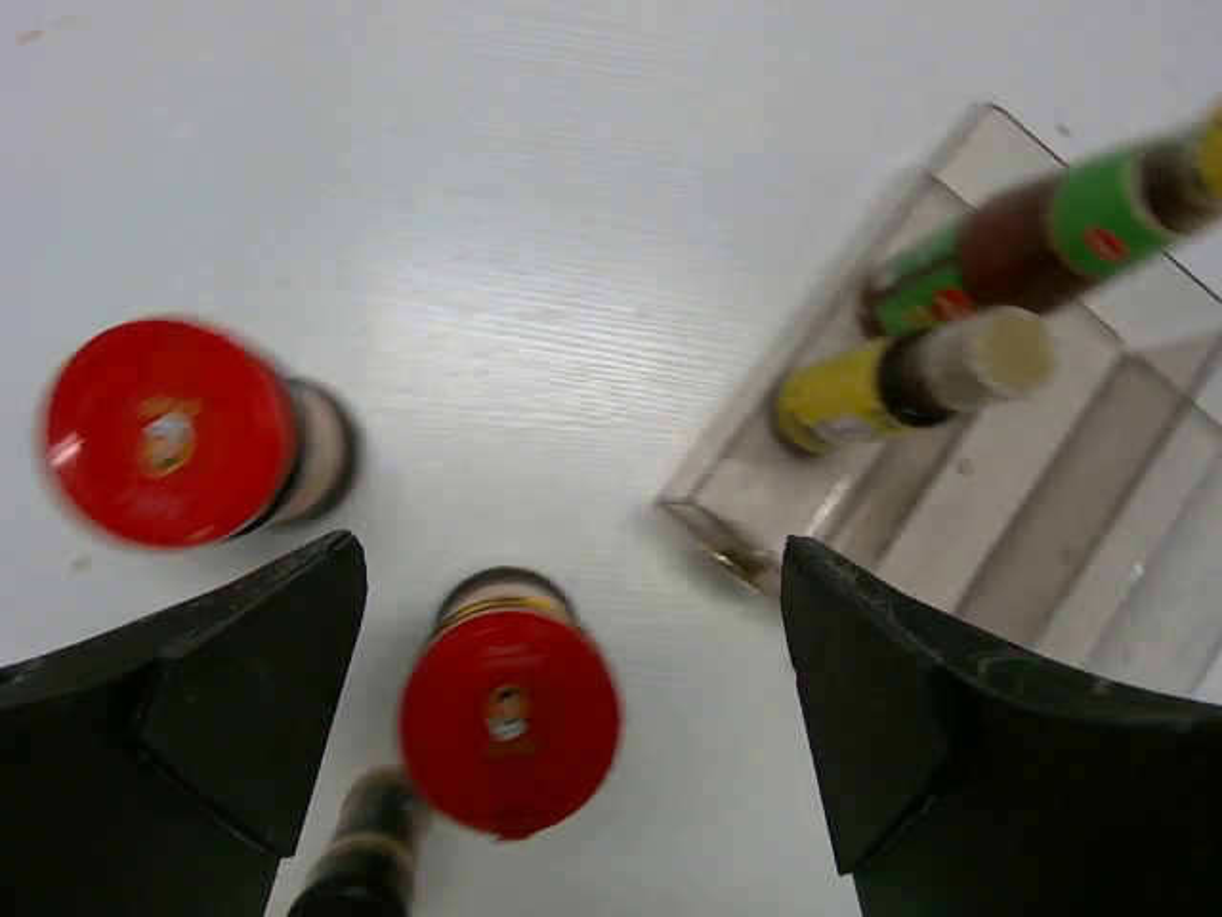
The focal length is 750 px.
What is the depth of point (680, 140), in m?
0.367
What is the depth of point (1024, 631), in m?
0.384
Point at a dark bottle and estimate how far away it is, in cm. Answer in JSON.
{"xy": [1054, 237], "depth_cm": 24.7}
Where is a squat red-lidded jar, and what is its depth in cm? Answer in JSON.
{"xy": [180, 440], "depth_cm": 20.7}
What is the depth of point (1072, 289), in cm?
26.0
